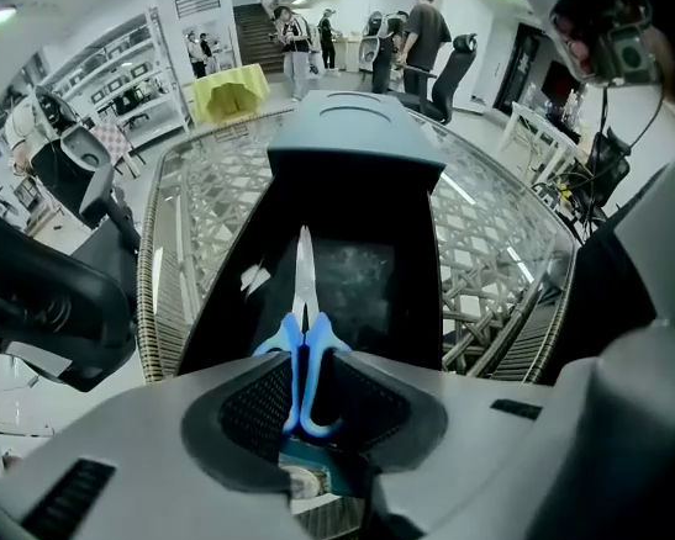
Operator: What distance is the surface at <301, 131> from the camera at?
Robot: 0.144 metres
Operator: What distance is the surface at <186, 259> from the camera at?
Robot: 0.152 metres
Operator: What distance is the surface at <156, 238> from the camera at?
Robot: 0.149 metres
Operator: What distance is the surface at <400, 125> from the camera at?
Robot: 0.167 metres
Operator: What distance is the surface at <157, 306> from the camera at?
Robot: 0.117 metres
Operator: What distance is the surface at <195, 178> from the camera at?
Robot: 0.221 metres
